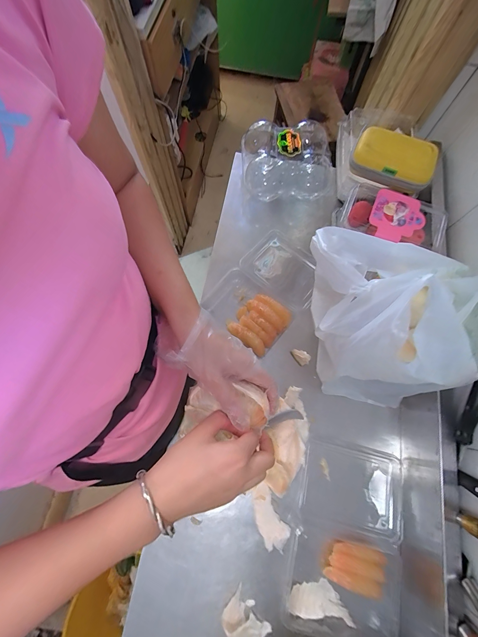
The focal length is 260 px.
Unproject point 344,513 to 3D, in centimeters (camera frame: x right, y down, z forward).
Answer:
(17.6, 32.6, 44.2)

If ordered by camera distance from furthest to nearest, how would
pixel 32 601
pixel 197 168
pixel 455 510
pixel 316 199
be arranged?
pixel 197 168 → pixel 316 199 → pixel 455 510 → pixel 32 601

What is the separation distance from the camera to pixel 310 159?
590 millimetres

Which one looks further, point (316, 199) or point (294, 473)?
point (316, 199)

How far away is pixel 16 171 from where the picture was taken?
13.7 cm

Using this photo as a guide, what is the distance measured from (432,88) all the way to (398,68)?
0.279 feet

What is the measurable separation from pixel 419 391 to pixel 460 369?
5.31 inches

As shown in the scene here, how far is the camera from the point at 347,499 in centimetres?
45.0

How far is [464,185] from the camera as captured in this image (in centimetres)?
64.9

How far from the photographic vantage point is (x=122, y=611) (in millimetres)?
942

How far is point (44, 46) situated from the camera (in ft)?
0.516

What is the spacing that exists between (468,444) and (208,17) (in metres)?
1.902

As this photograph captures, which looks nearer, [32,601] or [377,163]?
[32,601]

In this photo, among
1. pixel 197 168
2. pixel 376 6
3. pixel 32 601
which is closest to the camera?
pixel 32 601

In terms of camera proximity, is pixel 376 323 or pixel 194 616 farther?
pixel 194 616

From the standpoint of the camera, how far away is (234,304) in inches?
21.99

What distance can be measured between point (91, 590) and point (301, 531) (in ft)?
3.151

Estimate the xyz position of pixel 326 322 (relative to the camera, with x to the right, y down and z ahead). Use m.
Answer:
(0.108, 0.006, 0.326)

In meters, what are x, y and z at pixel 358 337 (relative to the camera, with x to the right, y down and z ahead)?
(0.130, 0.021, 0.288)

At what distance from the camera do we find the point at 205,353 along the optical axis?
0.968 ft

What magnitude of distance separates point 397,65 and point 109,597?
70.82 inches

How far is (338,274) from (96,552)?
35.3cm

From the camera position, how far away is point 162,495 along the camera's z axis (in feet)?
0.790
